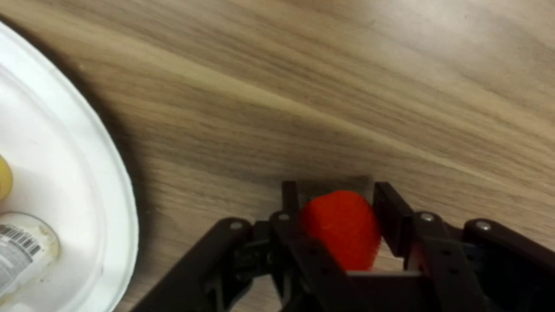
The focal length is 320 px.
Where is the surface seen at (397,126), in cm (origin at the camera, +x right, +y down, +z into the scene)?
(6.3, -1.7, 16.8)

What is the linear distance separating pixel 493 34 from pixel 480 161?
0.218 feet

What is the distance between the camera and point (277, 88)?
16.0cm

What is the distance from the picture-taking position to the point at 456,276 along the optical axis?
0.280 feet

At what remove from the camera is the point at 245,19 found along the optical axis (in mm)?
148

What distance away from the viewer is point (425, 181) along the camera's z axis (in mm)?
180

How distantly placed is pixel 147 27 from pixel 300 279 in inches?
5.14

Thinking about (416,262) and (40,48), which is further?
(40,48)

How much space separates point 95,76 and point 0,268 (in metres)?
0.100

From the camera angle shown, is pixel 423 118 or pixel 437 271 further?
pixel 423 118

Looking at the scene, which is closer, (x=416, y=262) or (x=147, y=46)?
(x=416, y=262)

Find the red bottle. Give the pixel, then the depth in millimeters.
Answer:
[345, 229], 144 millimeters

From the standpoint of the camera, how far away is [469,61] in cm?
15.7

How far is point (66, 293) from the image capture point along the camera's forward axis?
19.0 cm

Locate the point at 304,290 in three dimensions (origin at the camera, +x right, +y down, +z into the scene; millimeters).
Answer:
(7, 35, 84)

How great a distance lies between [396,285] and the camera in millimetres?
91

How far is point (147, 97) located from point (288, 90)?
0.071 metres

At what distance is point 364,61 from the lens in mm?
156
